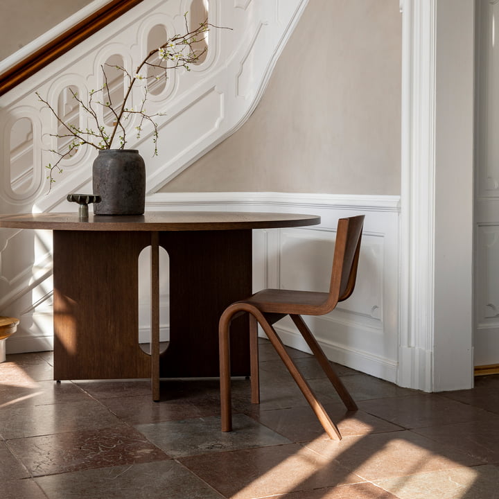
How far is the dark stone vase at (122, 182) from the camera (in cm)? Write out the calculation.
Edge pixels: (119, 149), (119, 215)
Actual size ≈ 29.6 cm
Size in pixels = 215 - 149 = 66 px
Focal length ≈ 760 px
Distance = focal length * actual size / size in pixels = 760 * 29.6 / 66 = 340.8 cm
